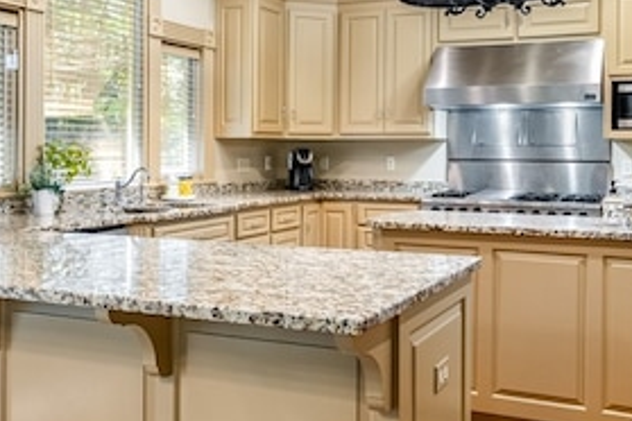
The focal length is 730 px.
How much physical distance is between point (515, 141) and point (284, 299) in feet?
13.7

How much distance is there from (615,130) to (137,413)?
12.8ft

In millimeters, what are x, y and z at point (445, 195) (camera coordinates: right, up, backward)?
(960, 116, -5352)

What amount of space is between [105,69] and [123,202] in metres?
0.80

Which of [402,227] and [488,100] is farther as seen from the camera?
[488,100]

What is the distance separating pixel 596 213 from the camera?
4.60m

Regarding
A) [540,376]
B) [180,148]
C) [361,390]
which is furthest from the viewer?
[180,148]

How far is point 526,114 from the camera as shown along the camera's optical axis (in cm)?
535

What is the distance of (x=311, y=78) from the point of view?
5.64 meters

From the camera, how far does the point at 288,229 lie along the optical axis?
5.21 metres

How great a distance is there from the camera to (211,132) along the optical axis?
5298 mm

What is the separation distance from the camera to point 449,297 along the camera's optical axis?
6.61ft

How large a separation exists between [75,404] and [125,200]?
7.86 feet

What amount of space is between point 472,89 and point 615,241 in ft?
7.85

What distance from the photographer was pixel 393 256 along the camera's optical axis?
7.14 feet

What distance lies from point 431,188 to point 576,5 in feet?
5.69

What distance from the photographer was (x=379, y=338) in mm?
1627

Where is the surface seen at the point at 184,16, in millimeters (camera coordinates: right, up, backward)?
(-878, 1318, -4965)

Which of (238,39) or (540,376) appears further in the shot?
(238,39)

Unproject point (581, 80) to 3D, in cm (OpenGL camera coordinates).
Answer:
(176, 86, -467)

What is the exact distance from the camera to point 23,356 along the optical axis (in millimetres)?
2209

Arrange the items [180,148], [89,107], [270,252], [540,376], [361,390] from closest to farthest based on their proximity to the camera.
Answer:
[361,390] < [270,252] < [540,376] < [89,107] < [180,148]
